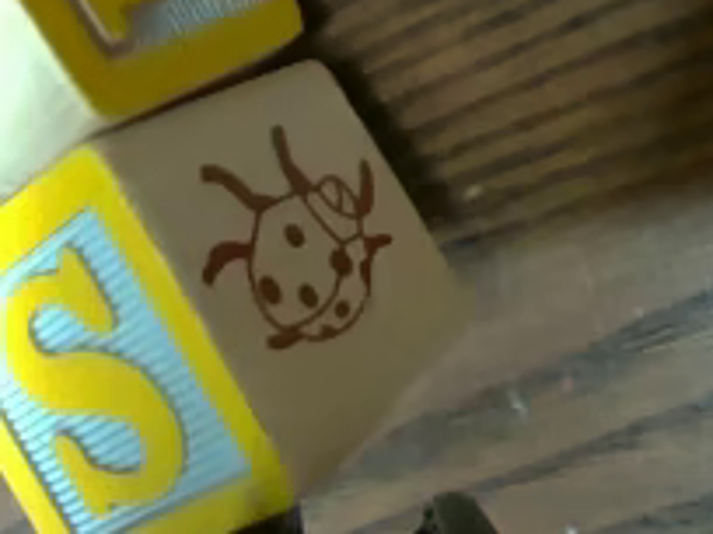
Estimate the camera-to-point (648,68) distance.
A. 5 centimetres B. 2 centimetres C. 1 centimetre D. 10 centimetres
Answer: D. 10 centimetres
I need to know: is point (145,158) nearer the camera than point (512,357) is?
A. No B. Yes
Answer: B. Yes
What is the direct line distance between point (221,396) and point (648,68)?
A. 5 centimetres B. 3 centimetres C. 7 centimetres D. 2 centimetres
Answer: A. 5 centimetres
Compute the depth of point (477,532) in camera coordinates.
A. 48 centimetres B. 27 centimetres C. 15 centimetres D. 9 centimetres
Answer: D. 9 centimetres
